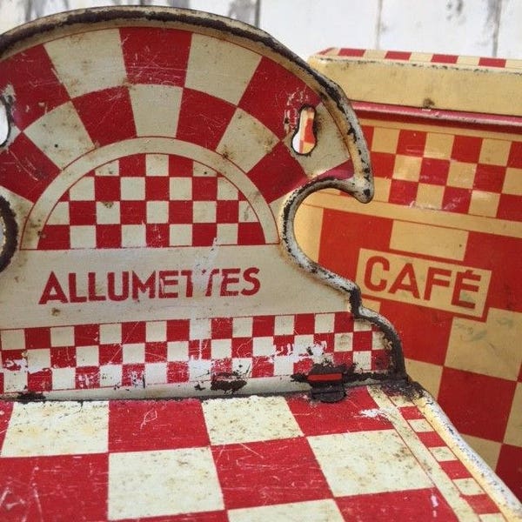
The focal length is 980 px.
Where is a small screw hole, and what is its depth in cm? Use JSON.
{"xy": [304, 132], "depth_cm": 22.8}
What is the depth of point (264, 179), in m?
0.176
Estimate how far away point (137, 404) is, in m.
0.175
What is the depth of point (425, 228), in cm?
22.5
